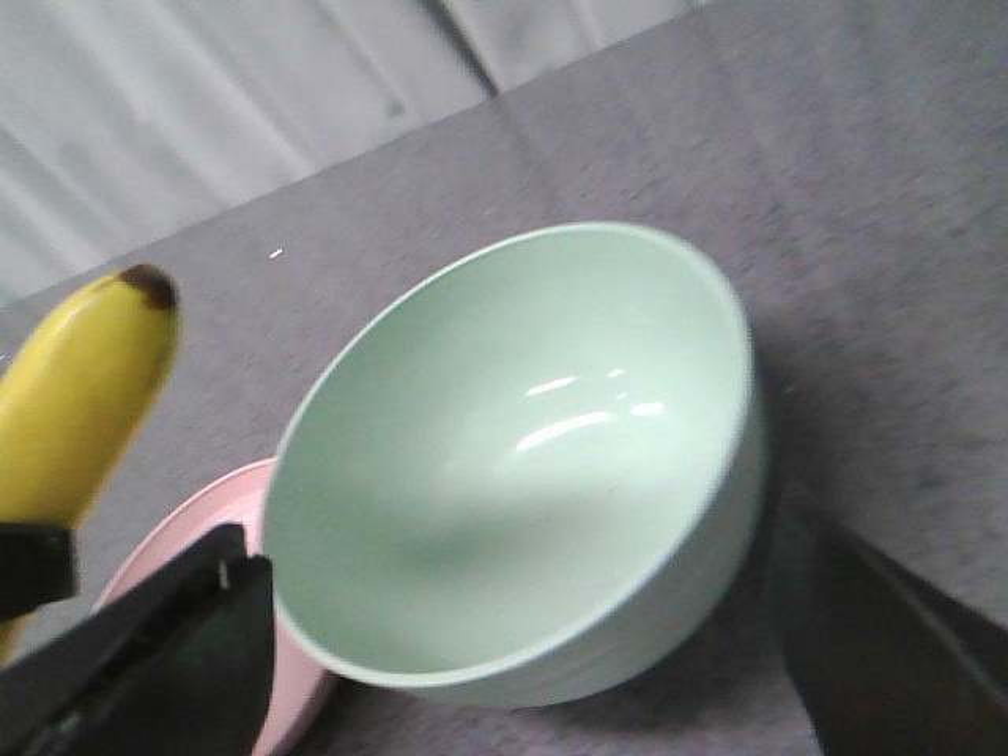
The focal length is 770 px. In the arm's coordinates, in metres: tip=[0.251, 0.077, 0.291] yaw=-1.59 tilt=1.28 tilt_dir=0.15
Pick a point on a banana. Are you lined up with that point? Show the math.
Banana: pixel (79, 396)
Going straight down, the gripper lands: below the picture
Offset right in the picture: about -0.121 m
Offset up in the picture: about 0.087 m
Picture right, in the arm's axes = (cos(yaw), sin(yaw)) = (cos(-1.59), sin(-1.59)) = (-0.019, -1.000)
Picture up, in the arm's axes = (-sin(yaw), cos(yaw)) = (1.000, -0.019)
Move = offset right * picture right + offset up * picture up = -0.121 * (-0.019, -1.000) + 0.087 * (1.000, -0.019) = (0.089, 0.119) m
New position = tip + move = (0.251, 0.077) + (0.089, 0.119) = (0.340, 0.196) m
Length of the move = sqrt(0.089^2 + 0.119^2) = 0.149 m
Lined up (within 0.02 m)? 0.149 >= 0.02, so no
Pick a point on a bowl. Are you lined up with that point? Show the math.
Bowl: pixel (520, 457)
Going straight down, the gripper lands: below the picture
Offset right in the picture: about -0.083 m
Offset up in the picture: about 0.182 m
Picture right, in the arm's axes = (cos(yaw), sin(yaw)) = (cos(-1.59), sin(-1.59)) = (-0.019, -1.000)
Picture up, in the arm's axes = (-sin(yaw), cos(yaw)) = (1.000, -0.019)
Move = offset right * picture right + offset up * picture up = -0.083 * (-0.019, -1.000) + 0.182 * (1.000, -0.019) = (0.184, 0.080) m
New position = tip + move = (0.251, 0.077) + (0.184, 0.080) = (0.435, 0.157) m
Length of the move = sqrt(0.184^2 + 0.080^2) = 0.201 m
Lined up (within 0.02 m)? 0.201 >= 0.02, so no
